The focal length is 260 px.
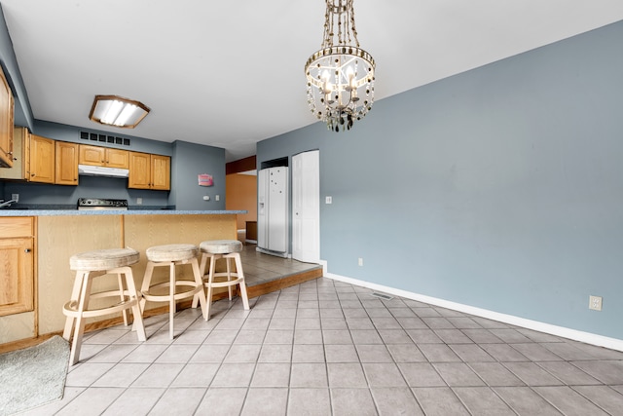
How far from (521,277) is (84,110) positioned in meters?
5.78

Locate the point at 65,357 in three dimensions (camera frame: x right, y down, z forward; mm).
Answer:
(-1694, 1027, 1792)

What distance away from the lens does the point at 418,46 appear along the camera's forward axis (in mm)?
2354

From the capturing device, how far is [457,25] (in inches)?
82.4

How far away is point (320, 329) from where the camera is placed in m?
2.29

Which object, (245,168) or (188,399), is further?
(245,168)

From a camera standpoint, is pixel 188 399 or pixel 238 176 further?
pixel 238 176

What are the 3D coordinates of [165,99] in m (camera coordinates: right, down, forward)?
(-1.93, -1.43, 3.45)

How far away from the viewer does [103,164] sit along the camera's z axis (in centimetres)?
463

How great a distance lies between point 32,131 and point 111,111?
1.50 m

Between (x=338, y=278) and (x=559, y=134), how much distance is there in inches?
116

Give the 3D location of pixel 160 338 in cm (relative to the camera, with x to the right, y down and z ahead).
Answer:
(-122, 105, 210)

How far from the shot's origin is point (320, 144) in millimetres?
4195

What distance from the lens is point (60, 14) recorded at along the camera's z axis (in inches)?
76.3

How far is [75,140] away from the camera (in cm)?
442

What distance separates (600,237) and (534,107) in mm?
1227

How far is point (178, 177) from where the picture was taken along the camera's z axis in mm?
5301

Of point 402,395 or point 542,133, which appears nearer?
point 402,395

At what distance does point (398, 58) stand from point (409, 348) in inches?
102

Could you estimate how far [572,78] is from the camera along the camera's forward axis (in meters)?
2.22

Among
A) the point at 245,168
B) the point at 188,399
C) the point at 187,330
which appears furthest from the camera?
the point at 245,168

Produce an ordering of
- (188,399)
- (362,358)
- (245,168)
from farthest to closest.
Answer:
1. (245,168)
2. (362,358)
3. (188,399)

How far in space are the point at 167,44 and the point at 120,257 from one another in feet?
6.08
